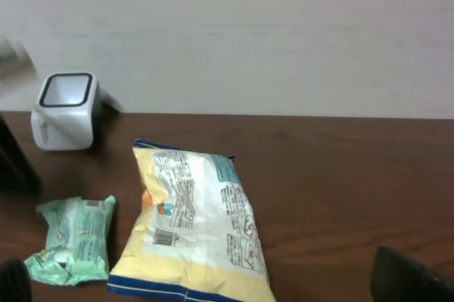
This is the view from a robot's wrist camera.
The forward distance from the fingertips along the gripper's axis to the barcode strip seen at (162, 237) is 14.5 cm.
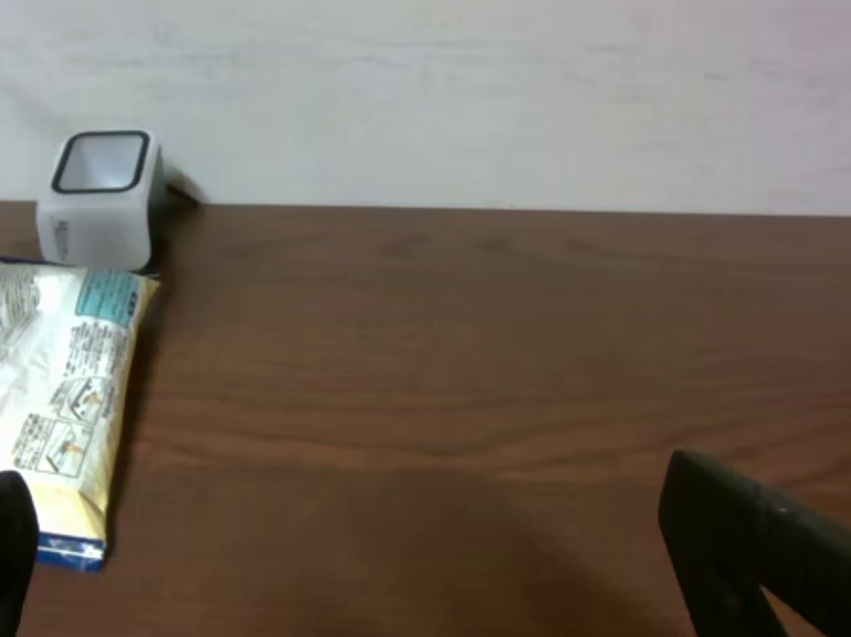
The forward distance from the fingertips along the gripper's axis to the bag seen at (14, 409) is 18.0 cm.
